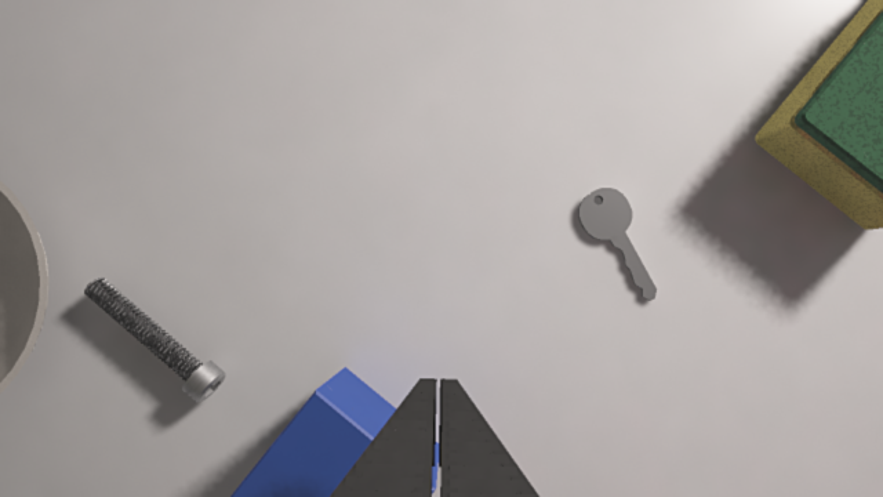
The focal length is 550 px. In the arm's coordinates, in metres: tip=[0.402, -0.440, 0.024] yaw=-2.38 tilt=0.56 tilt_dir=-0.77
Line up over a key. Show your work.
Key: pixel (613, 229)
Where the gripper would land: (443, 349)
Gap right in the image ≈ 0.070 m
Gap up in the image ≈ 0.052 m
Image right, in the arm's axes = (cos(yaw), sin(yaw)) = (cos(-2.38), sin(-2.38)) = (-0.724, -0.690)
Image up, in the arm's axes = (-sin(yaw), cos(yaw)) = (0.690, -0.724)
Move = gap right × image right + gap up × image up = 0.070 × (-0.724, -0.690) + 0.052 × (0.690, -0.724) = (-0.015, -0.086) m
Target = tip + move = (0.402, -0.440) + (-0.015, -0.086) = (0.387, -0.526) m
Distance to move = √((-0.015)² + (-0.086)²) = 0.087 m
Lined up before moving (within 0.02 m)? 0.087 ≥ 0.02, so no
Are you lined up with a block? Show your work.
Block: pixel (322, 442)
Where the gripper would land: (443, 349)
Gap right in the image ≈ -0.039 m
Gap up in the image ≈ -0.025 m
Image right, in the arm's axes = (cos(yaw), sin(yaw)) = (cos(-2.38), sin(-2.38)) = (-0.724, -0.690)
Image up, in the arm's axes = (-sin(yaw), cos(yaw)) = (0.690, -0.724)
Move = gap right × image right + gap up × image up = -0.039 × (-0.724, -0.690) + (-0.025) × (0.690, -0.724) = (0.011, 0.045) m
Target = tip + move = (0.402, -0.440) + (0.011, 0.045) = (0.413, -0.395) m
Distance to move = √(0.011² + 0.045²) = 0.046 m
Lined up (within 0.02 m)? 0.046 ≥ 0.02, so no
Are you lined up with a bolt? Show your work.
Bolt: pixel (157, 340)
Where the gripper would land: (443, 349)
Gap right in the image ≈ -0.116 m
Gap up in the image ≈ 0.003 m
Image right, in the arm's axes = (cos(yaw), sin(yaw)) = (cos(-2.38), sin(-2.38)) = (-0.724, -0.690)
Image up, in the arm's axes = (-sin(yaw), cos(yaw)) = (0.690, -0.724)
Move = gap right × image right + gap up × image up = -0.116 × (-0.724, -0.690) + 0.003 × (0.690, -0.724) = (0.086, 0.078) m
Target = tip + move = (0.402, -0.440) + (0.086, 0.078) = (0.488, -0.362) m
Distance to move = √(0.086² + 0.078²) = 0.116 m
Lined up (within 0.02 m)? 0.116 ≥ 0.02, so no
